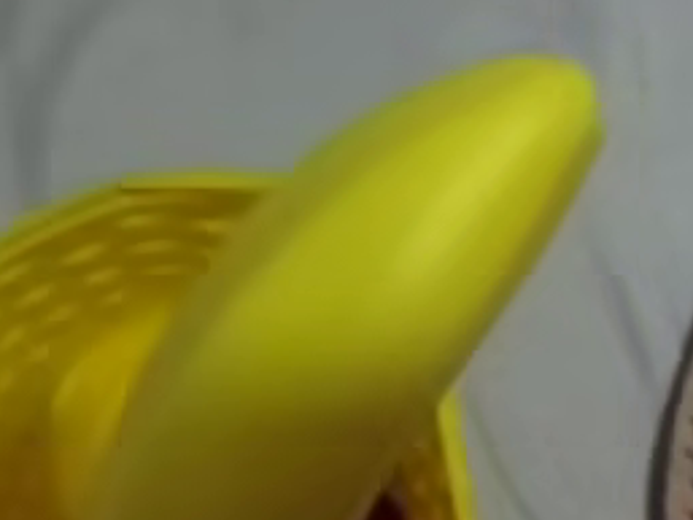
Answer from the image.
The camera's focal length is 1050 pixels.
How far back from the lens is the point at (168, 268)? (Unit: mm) 401 millimeters
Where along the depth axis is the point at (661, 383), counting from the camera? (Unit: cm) 43 centimeters
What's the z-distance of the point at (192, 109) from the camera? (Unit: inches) 19 inches
